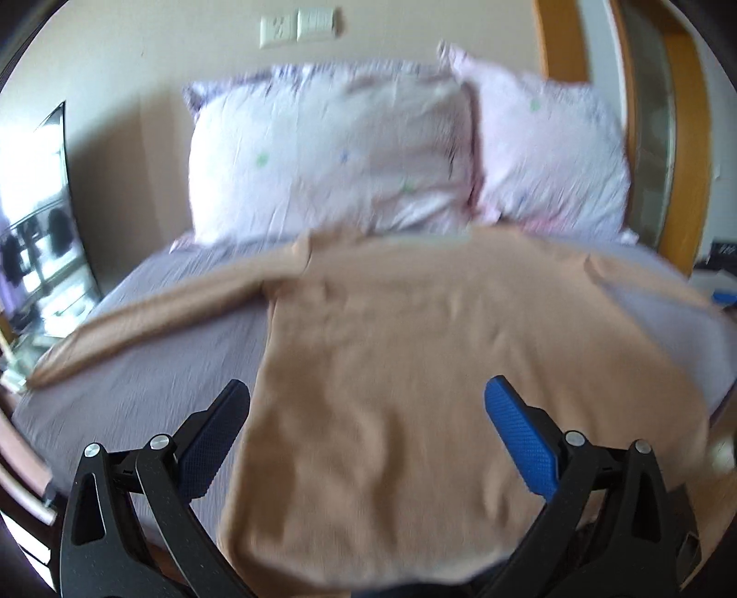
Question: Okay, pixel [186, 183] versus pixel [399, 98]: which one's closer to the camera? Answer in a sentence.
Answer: Pixel [399, 98] is nearer the lens.

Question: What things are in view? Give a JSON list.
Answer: ["tan long-sleeved top", "bed with grey sheet", "two pillows", "wall outlet", "mirror", "gripper fingers with blue pads"]

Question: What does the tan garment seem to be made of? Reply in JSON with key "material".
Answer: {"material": "soft knit fabric"}

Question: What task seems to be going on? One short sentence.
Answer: The gripper seems to be about to fold or handle a long-sleeved top laid out on a bed.

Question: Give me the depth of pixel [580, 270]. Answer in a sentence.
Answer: I'd estimate 316 millimeters.

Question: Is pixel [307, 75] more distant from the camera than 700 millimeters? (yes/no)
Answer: No

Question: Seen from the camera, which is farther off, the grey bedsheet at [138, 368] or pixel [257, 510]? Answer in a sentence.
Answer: It's the grey bedsheet at [138, 368].

